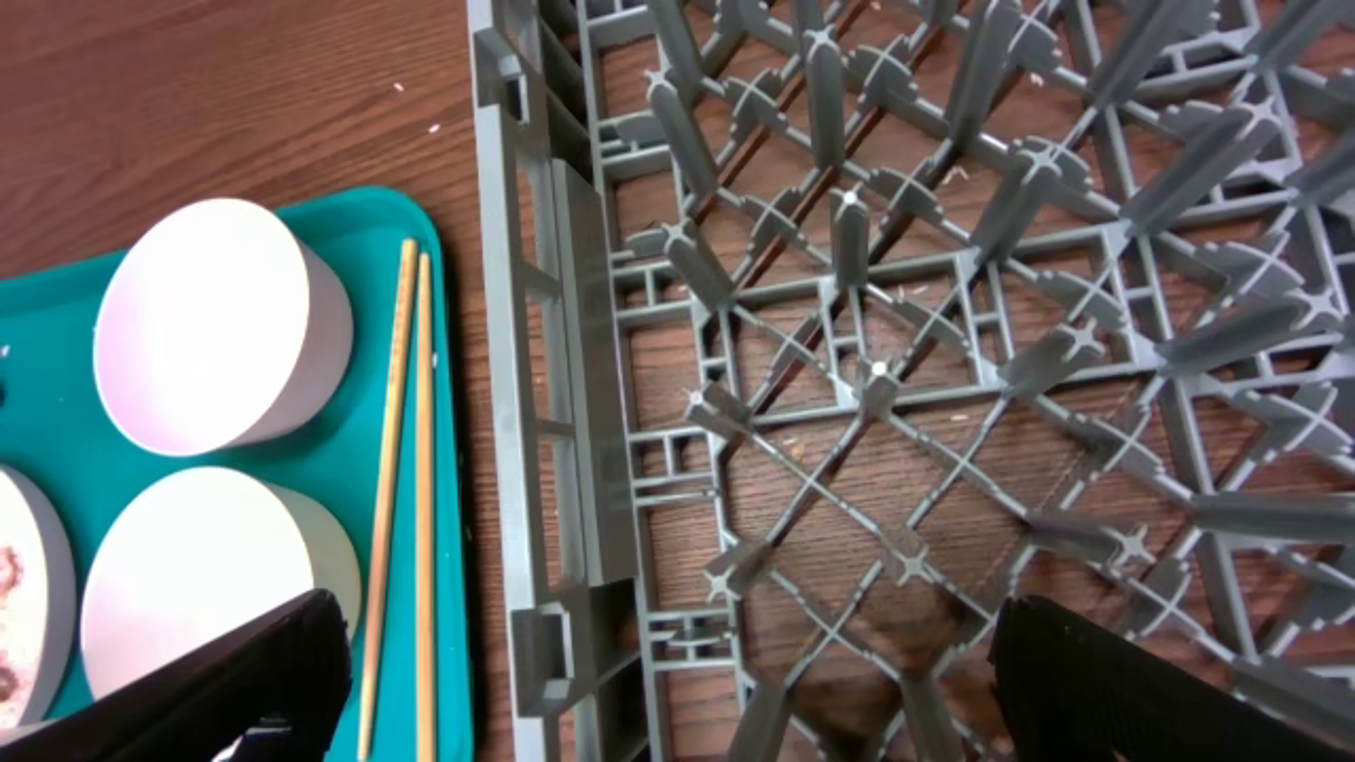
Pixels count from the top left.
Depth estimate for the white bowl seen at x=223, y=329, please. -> Roughly 34 centimetres.
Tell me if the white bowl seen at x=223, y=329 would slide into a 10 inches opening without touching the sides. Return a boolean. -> true
